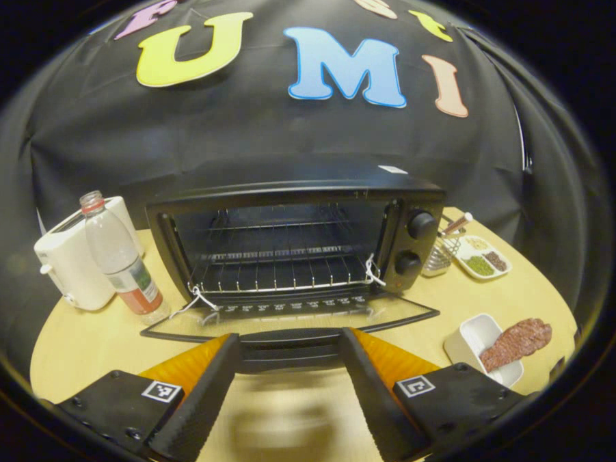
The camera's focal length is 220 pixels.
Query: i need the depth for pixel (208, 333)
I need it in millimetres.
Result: 243 millimetres
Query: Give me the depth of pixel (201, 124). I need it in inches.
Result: 16.9 inches
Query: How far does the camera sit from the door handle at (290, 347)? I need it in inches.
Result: 5.4 inches
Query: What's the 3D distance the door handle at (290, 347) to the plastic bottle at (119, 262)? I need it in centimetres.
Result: 23.1 centimetres
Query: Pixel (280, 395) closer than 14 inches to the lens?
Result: yep
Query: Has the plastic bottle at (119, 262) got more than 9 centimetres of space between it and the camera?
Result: yep
